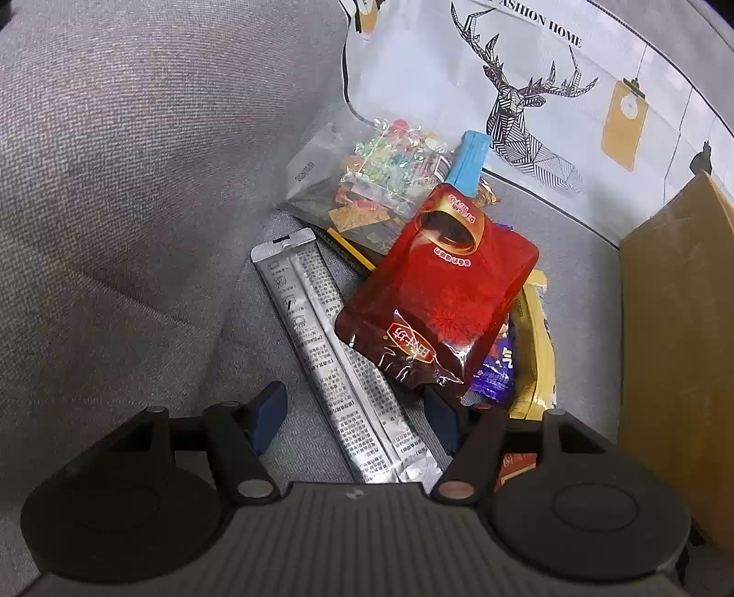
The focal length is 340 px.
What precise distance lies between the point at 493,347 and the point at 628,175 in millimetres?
337

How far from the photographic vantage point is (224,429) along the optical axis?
83mm

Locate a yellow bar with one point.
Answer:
[534,349]

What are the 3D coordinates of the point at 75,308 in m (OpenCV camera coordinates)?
(-0.076, 0.000, 0.068)

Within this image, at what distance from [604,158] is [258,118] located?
0.383 meters

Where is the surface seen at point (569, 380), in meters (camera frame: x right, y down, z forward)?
(0.149, 0.051, 0.204)

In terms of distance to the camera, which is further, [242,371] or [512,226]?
[512,226]

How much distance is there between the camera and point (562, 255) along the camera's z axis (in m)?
0.247

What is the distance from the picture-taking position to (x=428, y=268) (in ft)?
0.582

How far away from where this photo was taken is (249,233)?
182 mm

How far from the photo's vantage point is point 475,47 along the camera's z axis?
0.899 ft

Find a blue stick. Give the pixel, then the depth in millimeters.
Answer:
[468, 164], 233 millimeters

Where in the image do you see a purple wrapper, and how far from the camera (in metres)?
(497,372), 0.174 metres

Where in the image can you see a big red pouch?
(440, 293)

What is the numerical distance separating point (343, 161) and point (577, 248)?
0.701ft

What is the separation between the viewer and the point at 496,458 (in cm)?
7.2

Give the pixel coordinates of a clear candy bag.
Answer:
[381, 183]

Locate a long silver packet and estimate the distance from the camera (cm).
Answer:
(340, 358), 18.0 cm

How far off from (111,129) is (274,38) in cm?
9.1

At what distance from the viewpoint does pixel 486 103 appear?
28.7cm

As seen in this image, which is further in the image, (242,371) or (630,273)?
(630,273)

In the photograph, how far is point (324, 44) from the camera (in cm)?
15.4

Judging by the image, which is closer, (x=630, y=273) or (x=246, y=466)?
(x=246, y=466)
